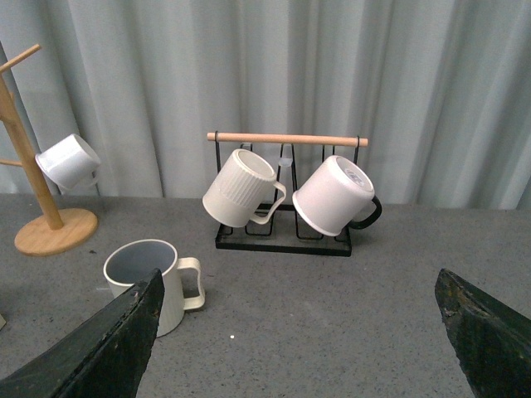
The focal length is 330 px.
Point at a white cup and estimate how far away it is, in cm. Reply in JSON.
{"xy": [336, 192], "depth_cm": 45.3}
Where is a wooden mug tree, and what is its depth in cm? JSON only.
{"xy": [58, 231], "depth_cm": 58.6}
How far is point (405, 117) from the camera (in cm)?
61.2
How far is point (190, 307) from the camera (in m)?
0.43
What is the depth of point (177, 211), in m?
0.66
